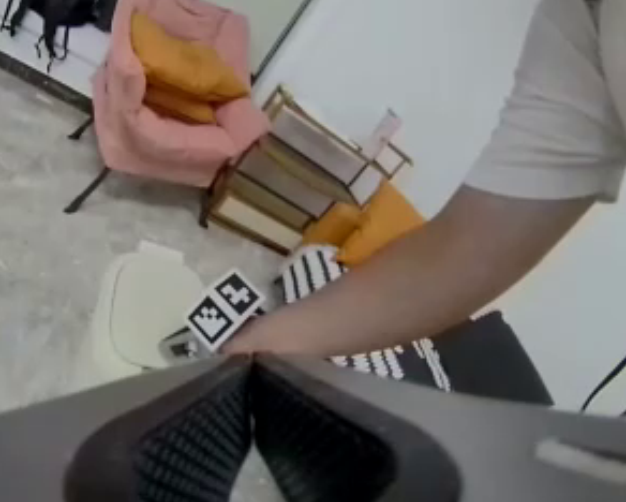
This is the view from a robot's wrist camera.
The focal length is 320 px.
> bin visible?
yes
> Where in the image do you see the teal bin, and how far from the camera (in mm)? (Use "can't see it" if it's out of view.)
can't see it
> What distance separates point x=303, y=264 from the camera? [mm]
about 1272 mm
